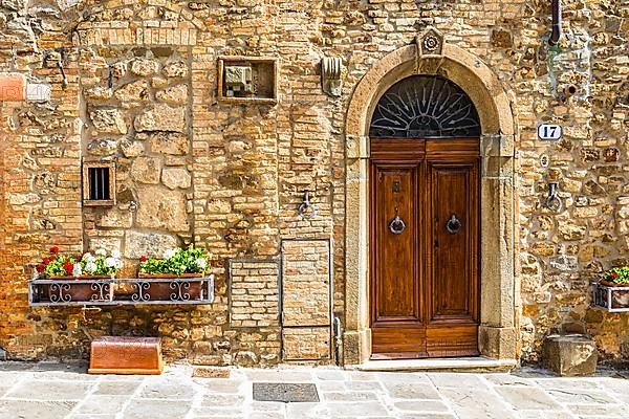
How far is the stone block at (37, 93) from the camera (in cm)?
628.9
